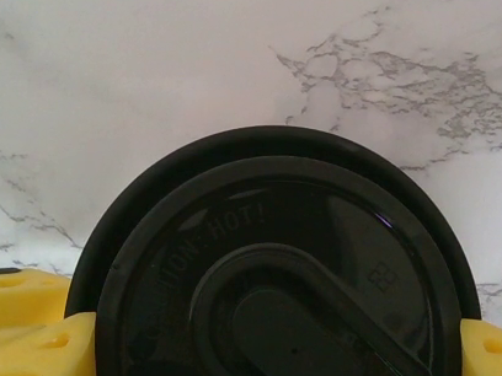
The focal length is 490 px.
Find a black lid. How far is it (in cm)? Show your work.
Pixel: (289, 293)
Endpoints: (70, 290), (474, 290)
Span in the image = 474 - 70 = 404 px
Actual span ≈ 8.1 cm
Depth = focal length · actual span / span in the image = 490 · 8.1 / 404 = 9.8 cm
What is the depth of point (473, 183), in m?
0.160
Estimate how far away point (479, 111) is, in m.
0.159
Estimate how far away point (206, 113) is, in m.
0.195
